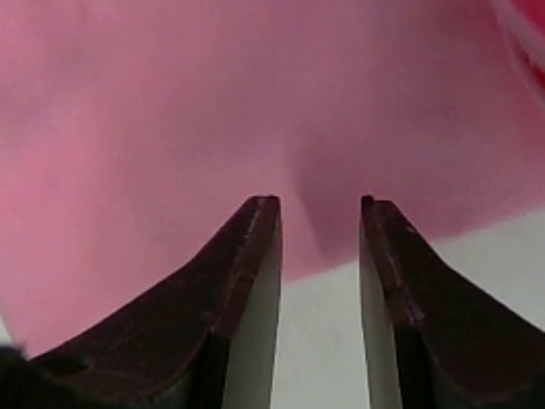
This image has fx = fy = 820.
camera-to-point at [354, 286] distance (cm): 20.2
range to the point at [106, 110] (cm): 15.9
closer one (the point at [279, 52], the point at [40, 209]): point at [279, 52]
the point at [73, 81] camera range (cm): 15.6
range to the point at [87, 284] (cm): 18.4
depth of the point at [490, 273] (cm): 19.5
